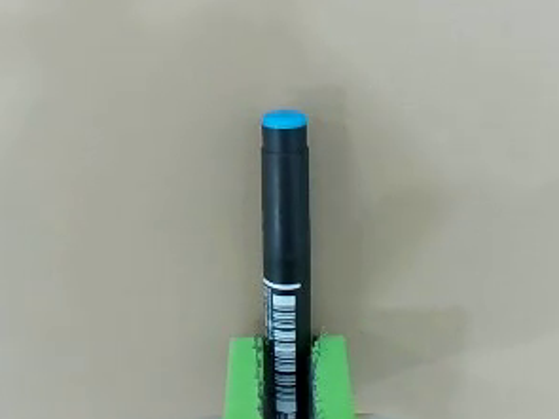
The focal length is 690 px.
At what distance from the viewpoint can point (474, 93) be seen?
142 millimetres

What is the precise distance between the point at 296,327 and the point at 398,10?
68 millimetres

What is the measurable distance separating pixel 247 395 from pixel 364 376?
0.049m

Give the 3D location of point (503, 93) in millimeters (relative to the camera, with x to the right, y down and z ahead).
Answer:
(48, -25, 142)

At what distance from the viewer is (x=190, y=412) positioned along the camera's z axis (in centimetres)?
17.2

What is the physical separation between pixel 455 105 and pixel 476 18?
0.063 ft

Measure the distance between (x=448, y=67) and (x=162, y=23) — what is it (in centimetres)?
6.0

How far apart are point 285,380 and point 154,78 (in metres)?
0.068

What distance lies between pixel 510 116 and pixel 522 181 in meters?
0.016

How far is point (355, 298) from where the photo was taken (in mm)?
160

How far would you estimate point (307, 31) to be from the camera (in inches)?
5.38

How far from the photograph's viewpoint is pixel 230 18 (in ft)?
0.444

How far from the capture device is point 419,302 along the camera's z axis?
0.161m

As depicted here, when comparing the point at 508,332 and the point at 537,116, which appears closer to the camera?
the point at 537,116

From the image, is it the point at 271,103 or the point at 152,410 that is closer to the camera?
the point at 271,103

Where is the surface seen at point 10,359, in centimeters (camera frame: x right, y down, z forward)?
(-6.9, 3.9, 16.6)

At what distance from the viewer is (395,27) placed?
0.137m

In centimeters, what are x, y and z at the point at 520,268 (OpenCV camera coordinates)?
(5.8, 1.4, 15.8)

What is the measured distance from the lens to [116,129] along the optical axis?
0.473ft

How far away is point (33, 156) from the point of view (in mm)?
146

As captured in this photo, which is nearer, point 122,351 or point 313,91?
point 313,91
